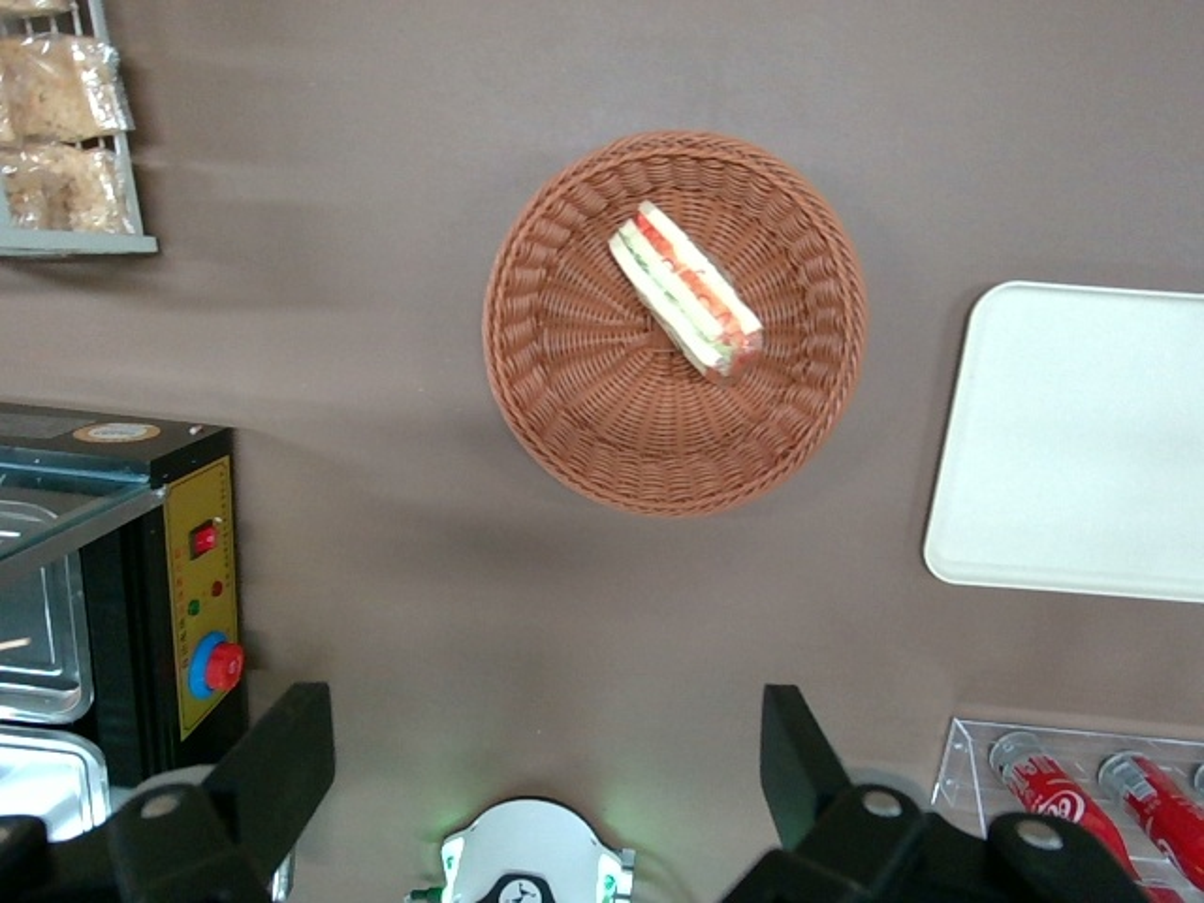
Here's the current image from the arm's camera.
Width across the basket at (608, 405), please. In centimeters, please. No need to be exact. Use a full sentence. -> The real-world width of the basket at (608, 405) is close to 29 cm.
